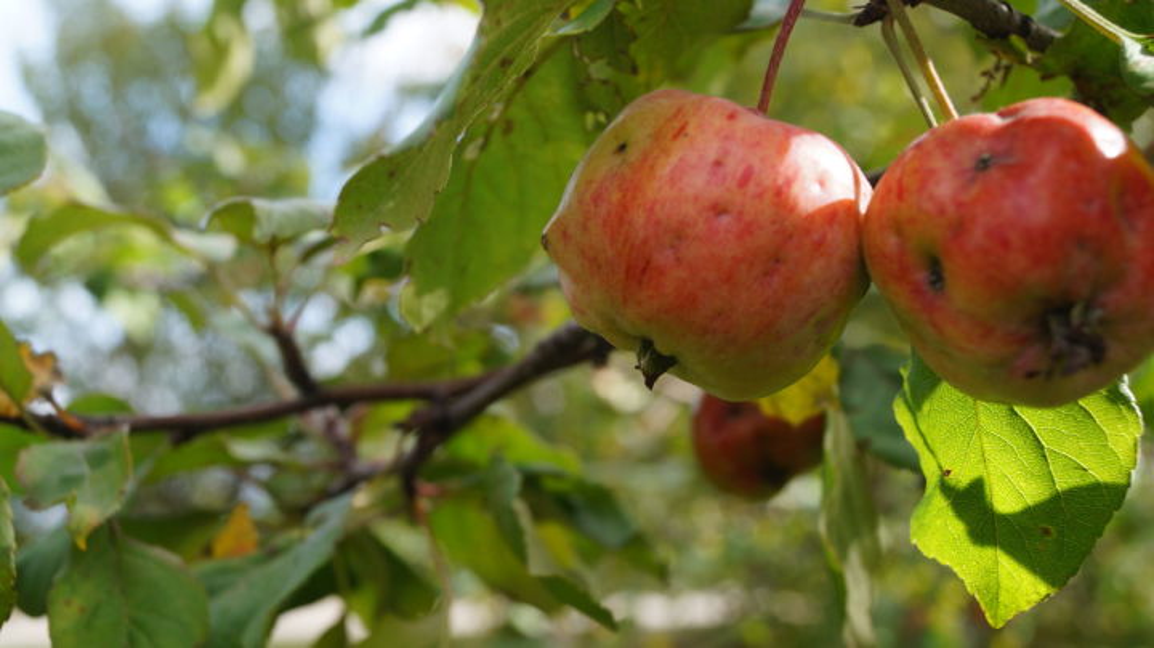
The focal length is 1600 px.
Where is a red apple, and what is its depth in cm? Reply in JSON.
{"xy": [712, 241], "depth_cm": 28.3}
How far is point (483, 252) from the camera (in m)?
0.384
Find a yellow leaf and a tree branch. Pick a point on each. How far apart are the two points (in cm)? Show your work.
Yellow leaf: at (805, 395), depth ≈ 40.5 cm
Tree branch: at (492, 392), depth ≈ 42.9 cm
Gap across the image ≈ 8.0 cm
Depth gap = 42.9 - 40.5 = 2.4 cm
Straight-line distance = √(gap across the image² + depth gap²) = √(8.0² + 2.4²) = 8.4 cm
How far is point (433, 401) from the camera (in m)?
0.444
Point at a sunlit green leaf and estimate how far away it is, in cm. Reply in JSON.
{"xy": [499, 194], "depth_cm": 37.9}
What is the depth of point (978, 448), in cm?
32.4
